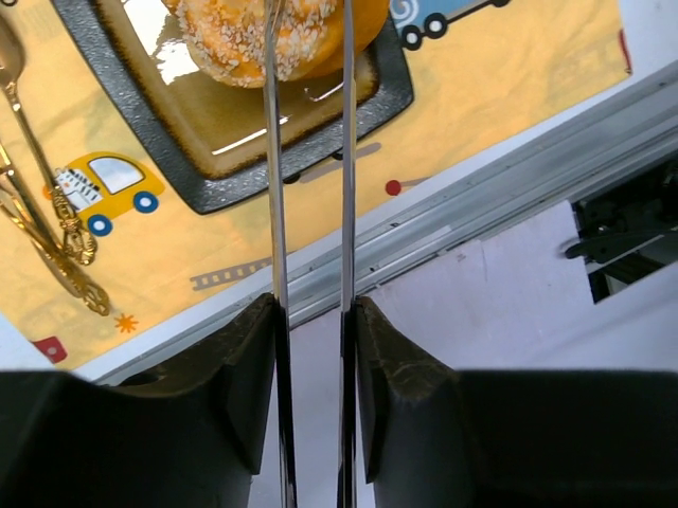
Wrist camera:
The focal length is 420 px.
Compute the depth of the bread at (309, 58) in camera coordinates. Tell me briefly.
22.8 centimeters or so.
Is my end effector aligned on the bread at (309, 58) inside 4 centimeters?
Yes
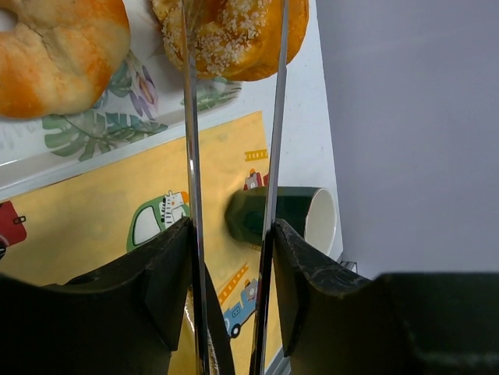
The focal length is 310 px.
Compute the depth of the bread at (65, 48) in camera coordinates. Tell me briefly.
17.3 centimeters or so.
